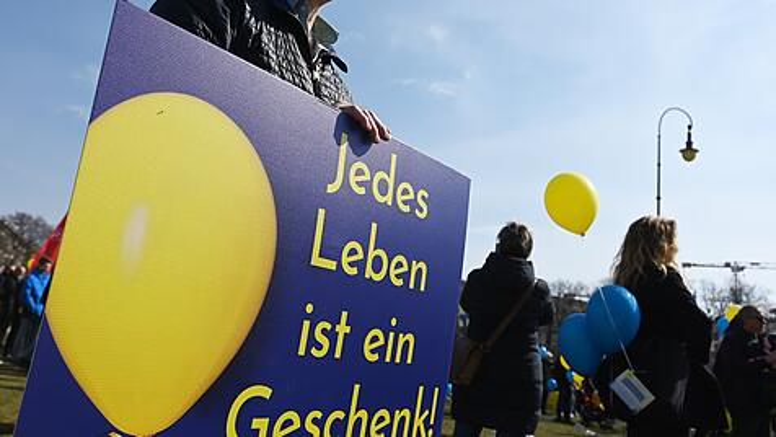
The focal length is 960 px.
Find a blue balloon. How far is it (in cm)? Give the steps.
Pixel: (613, 318)
Edge pixels: (612, 353), (613, 286)
Apparent size = sqrt((613 - 612)^2 + (353 - 286)^2) = 67 px
Real size: about 29.1 cm
Distance from the camera = focal length * real size / apparent size = 960 * 29.1 / 67 = 417.0 cm
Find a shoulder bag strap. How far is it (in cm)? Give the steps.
Pixel: (511, 317)
Edge pixels: (486, 349), (535, 279)
Apparent size = sqrt((535 - 486)^2 + (349 - 279)^2) = 85 px
Real size: about 38.4 cm
Distance from the camera = focal length * real size / apparent size = 960 * 38.4 / 85 = 433.7 cm
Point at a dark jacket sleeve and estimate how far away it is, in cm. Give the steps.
Pixel: (688, 320)
Edge pixels: (670, 271), (705, 362)
Apparent size = sqrt((705 - 670)^2 + (362 - 271)^2) = 97 px
Real size: about 40.1 cm
Distance from the camera = focal length * real size / apparent size = 960 * 40.1 / 97 = 396.9 cm
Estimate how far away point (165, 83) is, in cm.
230.3
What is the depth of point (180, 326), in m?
2.302
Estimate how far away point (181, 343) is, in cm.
230.3
